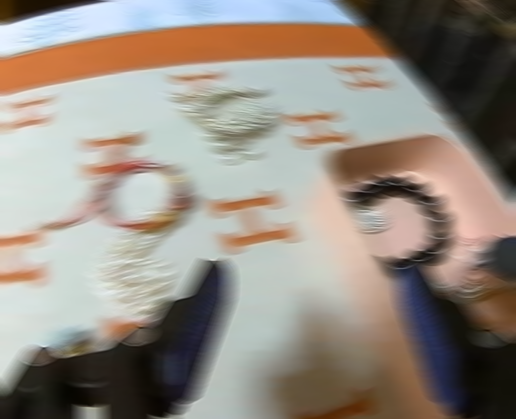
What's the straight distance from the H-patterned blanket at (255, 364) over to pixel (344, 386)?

2.1 inches.

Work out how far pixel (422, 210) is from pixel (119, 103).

10.8 inches.

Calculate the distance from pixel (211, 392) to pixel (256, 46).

13.2 inches.

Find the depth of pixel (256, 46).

14.2 inches.

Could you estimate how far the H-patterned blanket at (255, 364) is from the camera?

7.4 inches.

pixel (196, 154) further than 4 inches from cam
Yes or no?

Yes.

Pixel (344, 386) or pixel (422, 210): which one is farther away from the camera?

Pixel (422, 210).

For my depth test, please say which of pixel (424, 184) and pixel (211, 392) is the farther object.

Pixel (424, 184).

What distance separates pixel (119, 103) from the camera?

11.4 inches.

